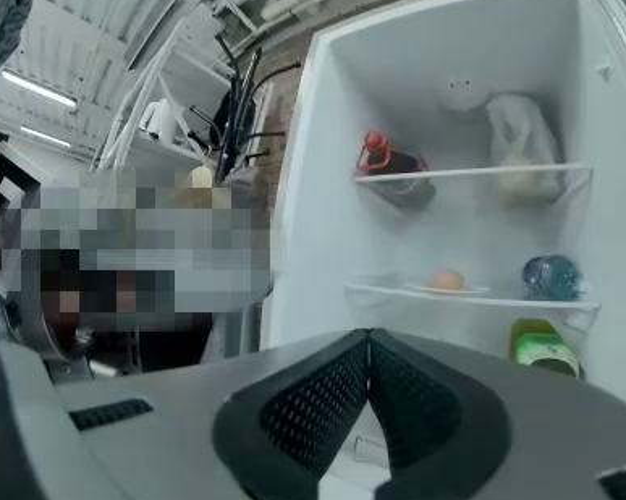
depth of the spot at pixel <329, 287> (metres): 0.413
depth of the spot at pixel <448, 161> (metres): 0.558
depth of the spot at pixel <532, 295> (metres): 0.344
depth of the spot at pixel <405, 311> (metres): 0.635
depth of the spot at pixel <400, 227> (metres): 0.638
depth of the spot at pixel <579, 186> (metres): 0.237
